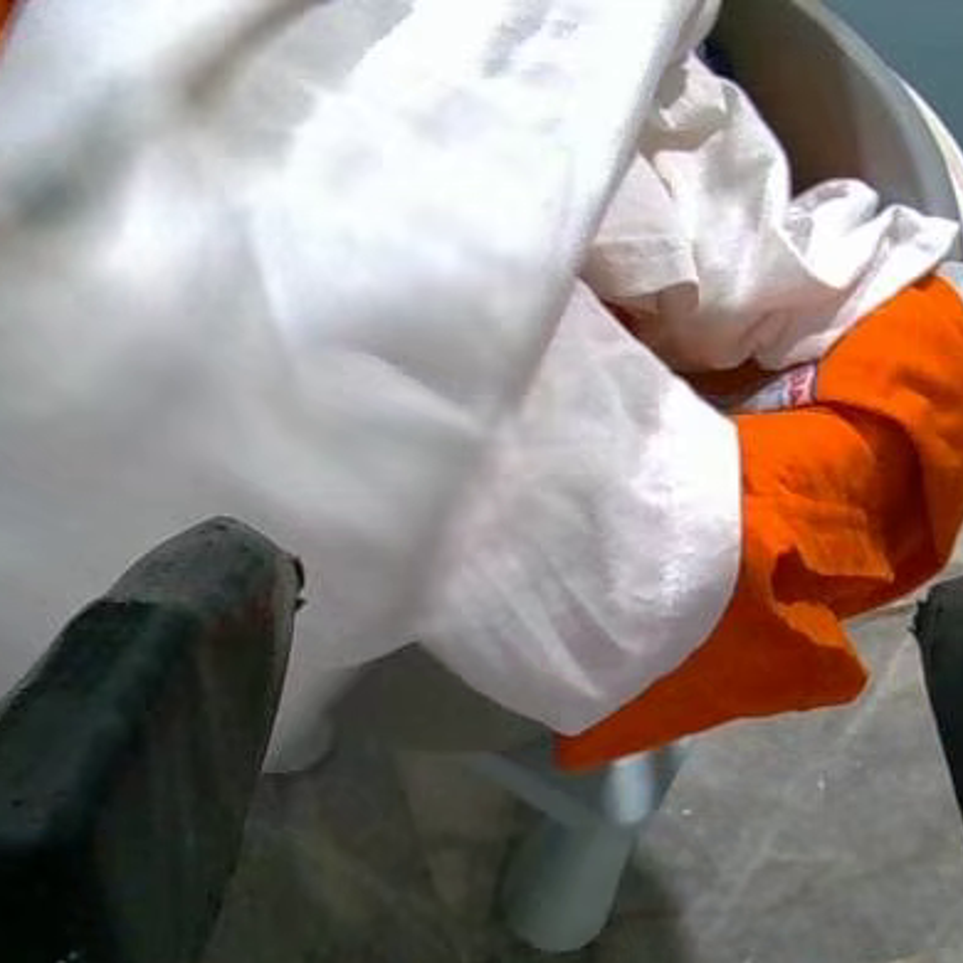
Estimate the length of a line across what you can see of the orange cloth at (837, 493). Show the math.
True span: about 15.0 cm
Opposite edges: (712, 724), (949, 290)
Span in the image = sqrt((949 - 712)^2 + (724 - 290)^2) = 494 px
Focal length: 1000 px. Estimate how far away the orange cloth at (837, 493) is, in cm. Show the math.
Depth = focal length * true span / span in the image = 1000 * 15.0 / 494 = 30.4 cm
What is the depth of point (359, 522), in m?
0.237
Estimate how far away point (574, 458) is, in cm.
25.0
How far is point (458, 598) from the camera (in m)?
0.245
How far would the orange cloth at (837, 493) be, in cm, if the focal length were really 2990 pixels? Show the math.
Depth = focal length * true span / span in the image = 2990 * 15.0 / 494 = 90.8 cm
